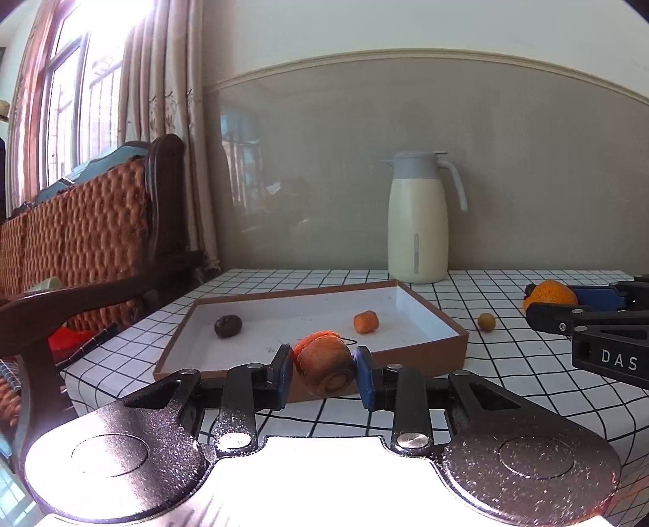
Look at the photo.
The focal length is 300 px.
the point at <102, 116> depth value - 38.9 inches
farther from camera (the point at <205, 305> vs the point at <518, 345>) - the point at <205, 305>
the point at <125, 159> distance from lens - 28.0 inches
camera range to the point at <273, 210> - 31.0 inches
